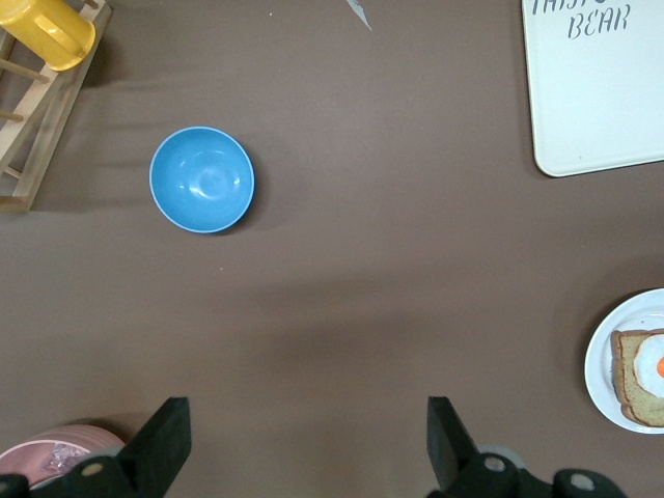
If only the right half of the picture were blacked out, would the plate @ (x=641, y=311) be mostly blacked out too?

Yes

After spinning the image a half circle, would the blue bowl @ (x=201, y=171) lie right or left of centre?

Right

